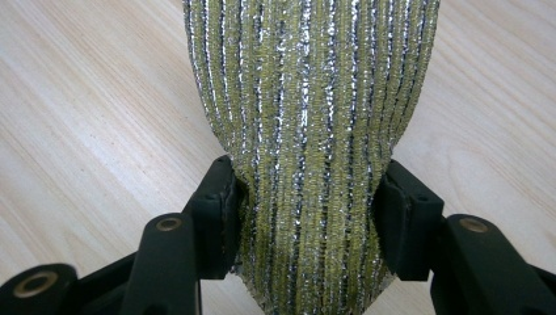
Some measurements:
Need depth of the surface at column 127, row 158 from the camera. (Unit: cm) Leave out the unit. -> 17.2
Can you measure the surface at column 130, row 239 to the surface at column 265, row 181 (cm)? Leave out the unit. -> 12.7
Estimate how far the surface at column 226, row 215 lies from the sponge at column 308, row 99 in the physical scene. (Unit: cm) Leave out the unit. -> 3.7
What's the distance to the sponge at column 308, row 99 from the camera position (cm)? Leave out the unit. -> 7.1
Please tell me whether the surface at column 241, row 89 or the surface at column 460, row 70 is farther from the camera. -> surface at column 460, row 70
